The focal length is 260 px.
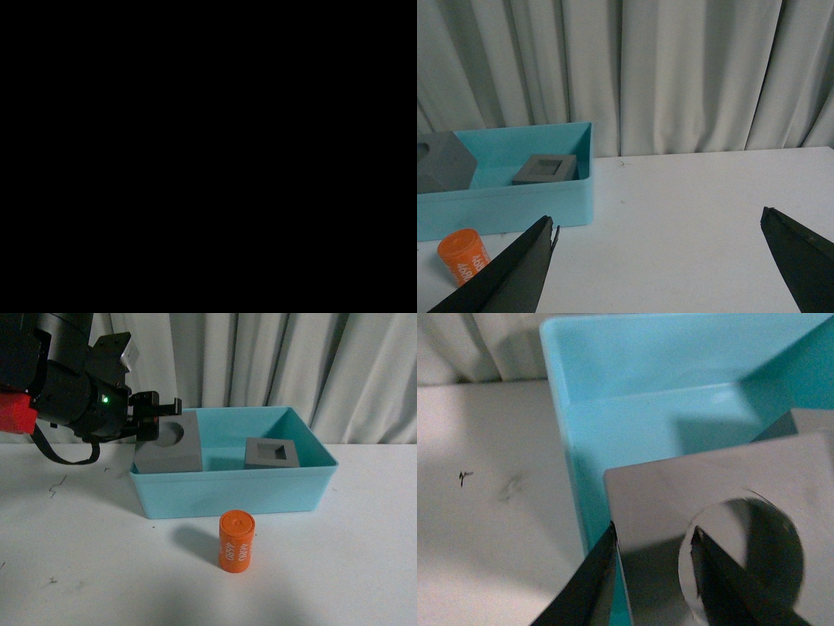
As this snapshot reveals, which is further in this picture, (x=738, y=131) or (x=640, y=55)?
(x=738, y=131)

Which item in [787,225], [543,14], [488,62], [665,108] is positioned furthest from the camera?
[665,108]

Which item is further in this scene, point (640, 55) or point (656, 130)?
point (656, 130)

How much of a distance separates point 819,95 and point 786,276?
662 millimetres

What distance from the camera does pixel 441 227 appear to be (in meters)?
0.421

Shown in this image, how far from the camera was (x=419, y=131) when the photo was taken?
0.601 m

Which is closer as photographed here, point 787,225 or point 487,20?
point 787,225

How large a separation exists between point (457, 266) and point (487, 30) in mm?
398

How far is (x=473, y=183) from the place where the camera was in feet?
1.886

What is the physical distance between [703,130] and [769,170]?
173 millimetres

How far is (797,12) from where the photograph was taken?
18.32 inches

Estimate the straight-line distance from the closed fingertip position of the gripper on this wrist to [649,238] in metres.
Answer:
0.348

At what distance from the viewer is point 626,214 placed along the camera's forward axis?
0.482 meters

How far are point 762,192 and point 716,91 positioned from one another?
0.232 metres

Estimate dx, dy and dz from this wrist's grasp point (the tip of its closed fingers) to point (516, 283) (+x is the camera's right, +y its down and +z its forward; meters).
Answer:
(-0.039, 0.013, -0.027)

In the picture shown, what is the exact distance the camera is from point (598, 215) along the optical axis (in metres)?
0.481

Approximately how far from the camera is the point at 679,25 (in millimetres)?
489

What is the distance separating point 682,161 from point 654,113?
5.39 inches

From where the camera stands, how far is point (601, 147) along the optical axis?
0.642 metres

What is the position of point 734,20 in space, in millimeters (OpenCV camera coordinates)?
(203, -258, 480)

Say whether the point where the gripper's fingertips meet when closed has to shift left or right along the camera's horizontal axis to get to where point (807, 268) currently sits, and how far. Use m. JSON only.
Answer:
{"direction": "right", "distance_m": 0.047}

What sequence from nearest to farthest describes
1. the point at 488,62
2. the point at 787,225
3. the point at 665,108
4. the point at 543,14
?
the point at 787,225
the point at 543,14
the point at 488,62
the point at 665,108

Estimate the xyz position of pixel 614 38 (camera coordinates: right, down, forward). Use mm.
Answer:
(-23, -237, 507)

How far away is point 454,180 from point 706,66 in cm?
54.0

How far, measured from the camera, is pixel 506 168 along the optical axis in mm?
619

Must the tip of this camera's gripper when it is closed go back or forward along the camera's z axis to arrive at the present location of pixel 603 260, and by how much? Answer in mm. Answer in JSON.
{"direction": "forward", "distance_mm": 296}

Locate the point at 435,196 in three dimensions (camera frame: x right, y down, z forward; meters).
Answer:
(-0.282, 0.055, 0.381)
